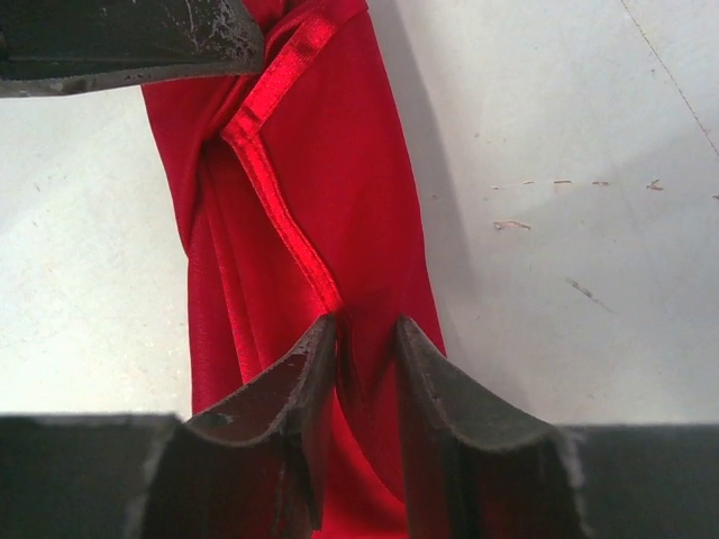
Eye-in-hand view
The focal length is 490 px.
Query: Which is the closer of the two, the spot at pixel 451,26 or the spot at pixel 114,144? Tell me briefly.
Result: The spot at pixel 451,26, by the look of it.
Query: What distance is the spot at pixel 160,168 from the camera at? Tell me briefly.
Result: It's roughly 18.7 cm from the lens.
Query: So how much further back is the spot at pixel 1,160 than the spot at pixel 363,43, then? Tell me briefly.
Result: The spot at pixel 1,160 sits 6.0 cm further back.
Query: What's the depth of the spot at pixel 690,85 in this frame? Tell me briefly.
Result: Somewhere near 13.8 cm.
Query: the depth at the spot at pixel 155,49? Tell me briefly.
Result: Approximately 12.4 cm.
Query: What is the Euclidean distance between the spot at pixel 114,144 and the spot at pixel 690,85? Tell me briefly.
Result: Straight line: 20.0 cm.
